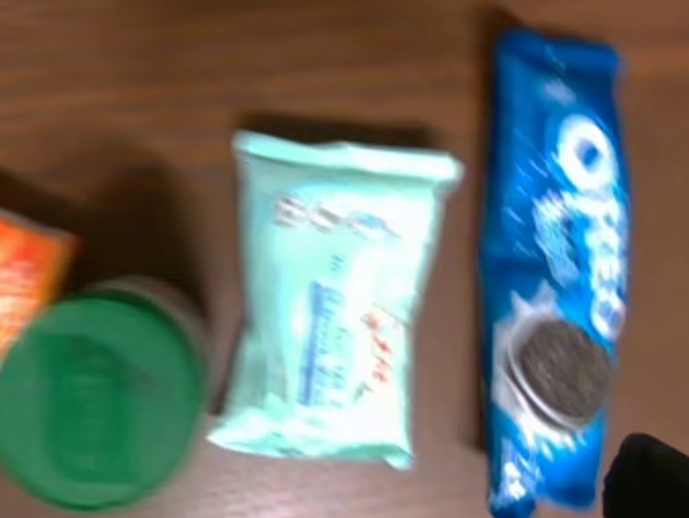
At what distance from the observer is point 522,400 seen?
0.28 metres

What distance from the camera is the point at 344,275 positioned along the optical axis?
26.2 cm

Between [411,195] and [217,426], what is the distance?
0.12m

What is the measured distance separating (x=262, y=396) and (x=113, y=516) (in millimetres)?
91

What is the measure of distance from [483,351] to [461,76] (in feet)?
0.39

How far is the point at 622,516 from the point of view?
0.10 m

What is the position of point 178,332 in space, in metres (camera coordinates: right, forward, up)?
(-0.051, 0.201, -0.022)

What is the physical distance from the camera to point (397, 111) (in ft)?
0.95

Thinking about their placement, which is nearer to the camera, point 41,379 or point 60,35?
point 41,379

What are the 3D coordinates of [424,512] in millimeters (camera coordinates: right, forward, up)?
(35, 302, -112)

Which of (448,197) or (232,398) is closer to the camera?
(232,398)

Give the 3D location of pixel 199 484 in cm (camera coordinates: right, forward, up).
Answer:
(-6.4, 28.7, -9.8)

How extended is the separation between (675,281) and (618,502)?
242mm

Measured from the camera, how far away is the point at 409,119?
11.44 inches

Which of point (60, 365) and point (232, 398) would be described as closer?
point (60, 365)

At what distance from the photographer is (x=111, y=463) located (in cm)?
19.0

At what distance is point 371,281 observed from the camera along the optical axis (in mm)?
264

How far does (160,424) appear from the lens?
0.19 m

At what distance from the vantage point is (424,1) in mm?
288

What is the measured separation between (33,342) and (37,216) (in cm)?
10.0

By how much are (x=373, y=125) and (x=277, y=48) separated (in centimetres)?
5.3

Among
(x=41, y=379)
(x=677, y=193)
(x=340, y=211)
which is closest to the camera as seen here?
(x=41, y=379)

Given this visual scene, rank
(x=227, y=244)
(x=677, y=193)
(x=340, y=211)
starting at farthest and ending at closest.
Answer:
(x=677, y=193) → (x=227, y=244) → (x=340, y=211)
